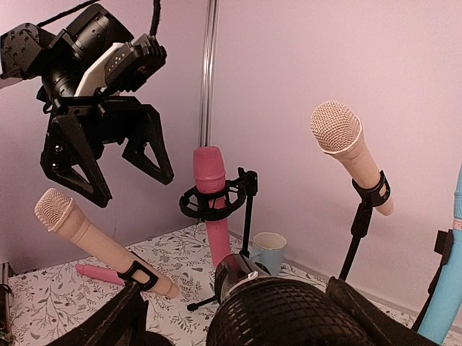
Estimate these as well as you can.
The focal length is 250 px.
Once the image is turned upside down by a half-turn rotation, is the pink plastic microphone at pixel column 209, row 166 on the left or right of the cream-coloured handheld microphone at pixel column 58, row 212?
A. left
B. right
A.
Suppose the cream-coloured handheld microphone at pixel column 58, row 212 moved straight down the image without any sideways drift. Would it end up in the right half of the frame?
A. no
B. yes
A.
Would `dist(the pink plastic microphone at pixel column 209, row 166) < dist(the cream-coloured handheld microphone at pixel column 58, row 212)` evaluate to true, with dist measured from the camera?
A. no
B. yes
A.
